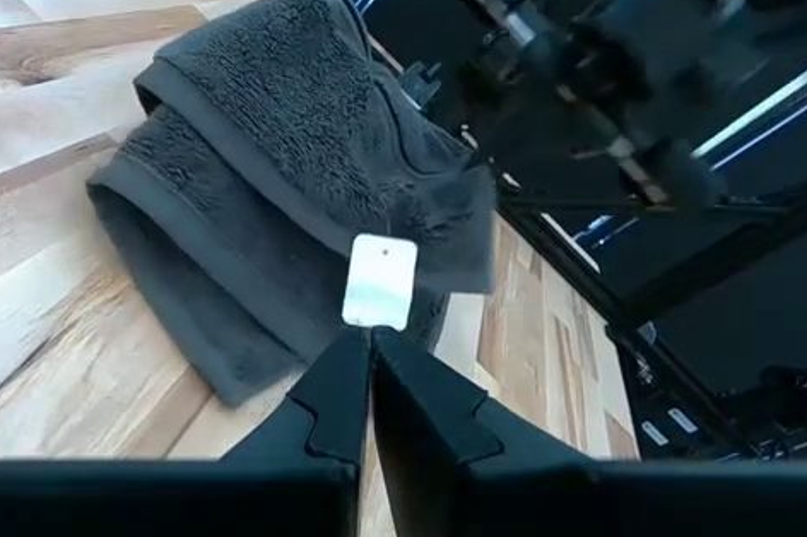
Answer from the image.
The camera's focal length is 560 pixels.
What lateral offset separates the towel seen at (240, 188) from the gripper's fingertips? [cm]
About 5.6 centimetres left, I think.
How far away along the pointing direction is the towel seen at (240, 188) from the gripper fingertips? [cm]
About 20.3 centimetres.
